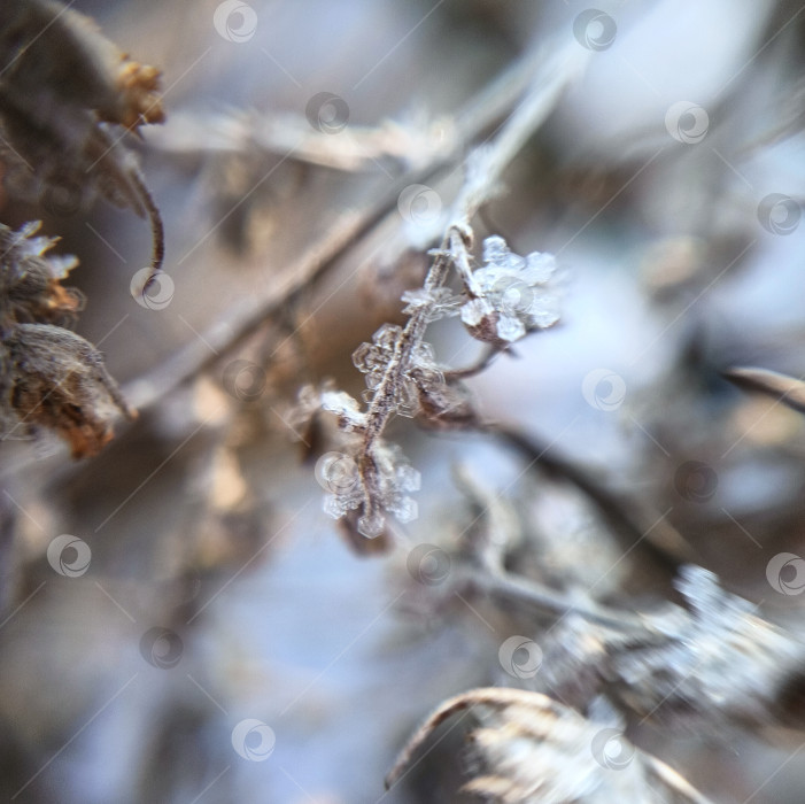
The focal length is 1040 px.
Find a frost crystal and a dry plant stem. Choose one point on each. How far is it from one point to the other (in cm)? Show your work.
Frost crystal: pixel (510, 294), depth ≈ 2.5 cm
Dry plant stem: pixel (373, 215), depth ≈ 3.5 cm
Gap across the image ≈ 0.5 cm
Depth gap = 3.5 − 2.5 = 1.0 cm
Total distance = √(gap across the image² + depth gap²) = √(0.5² + 1.0²) = 1.1 cm
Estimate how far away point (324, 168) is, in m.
0.04
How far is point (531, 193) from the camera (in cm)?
3.6
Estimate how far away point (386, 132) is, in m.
0.04
